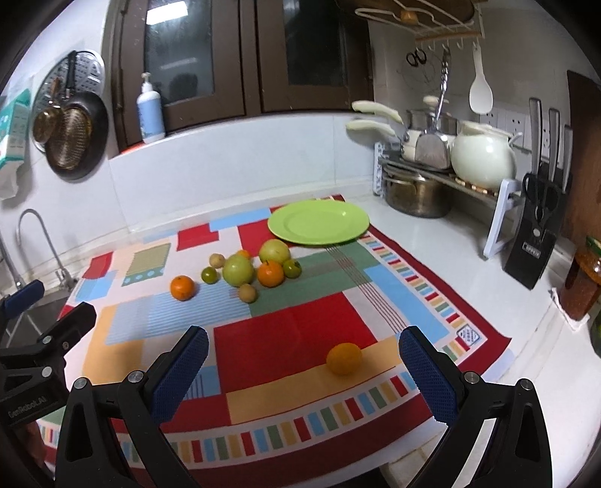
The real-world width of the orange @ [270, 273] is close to 40 millimeters.
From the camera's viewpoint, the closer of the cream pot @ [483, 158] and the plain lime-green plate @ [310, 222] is the cream pot.
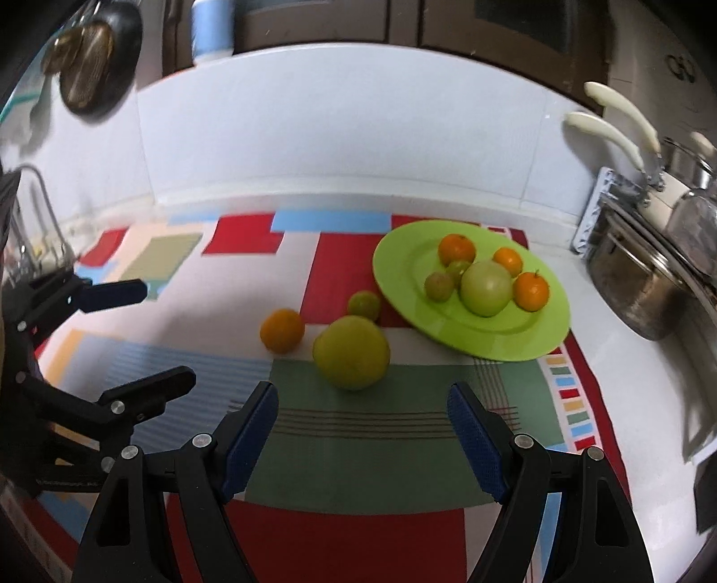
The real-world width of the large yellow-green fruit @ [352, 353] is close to 46 millimeters.
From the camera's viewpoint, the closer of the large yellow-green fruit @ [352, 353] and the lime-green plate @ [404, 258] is the large yellow-green fruit.
